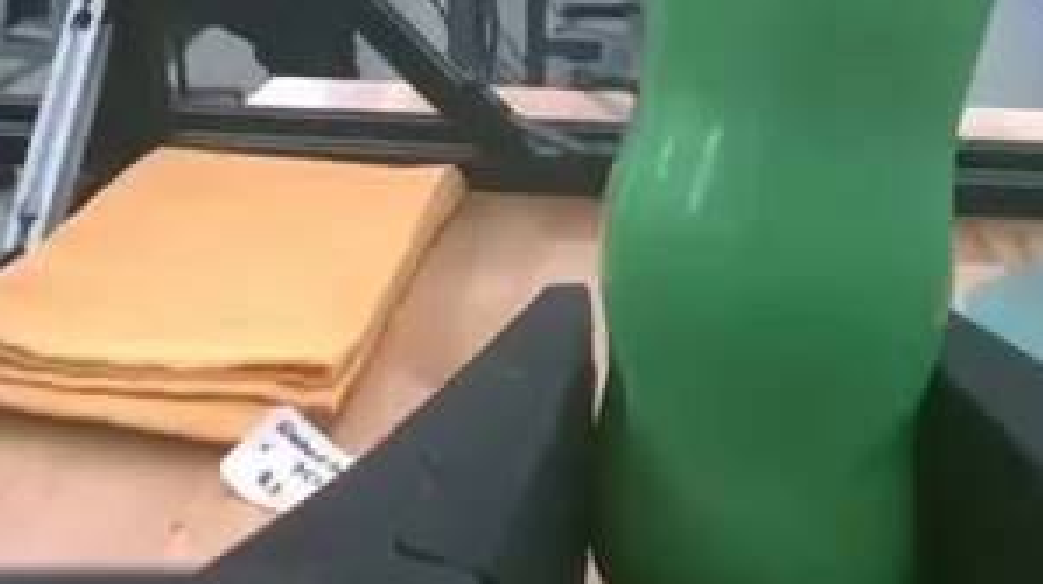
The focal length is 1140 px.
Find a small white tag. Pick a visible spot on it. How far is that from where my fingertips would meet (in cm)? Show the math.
Where the fingertips would meet: at (720, 359), depth ≈ 10.9 cm
Small white tag: at (281, 463), depth ≈ 40.2 cm
Ahead = object depth - fingertip depth = 40.2 - 10.9 = 29.3 cm
Right of the fingertips ≈ -12.7 cm
Down from the fingertips ≈ 8.7 cm
Distance = √(ahead² + right² + down²) = √(29.3² + (-12.7)² + 8.7²) = 33.1 cm
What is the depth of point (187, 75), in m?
0.703
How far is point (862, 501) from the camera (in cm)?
8.4
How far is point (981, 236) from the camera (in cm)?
60.8
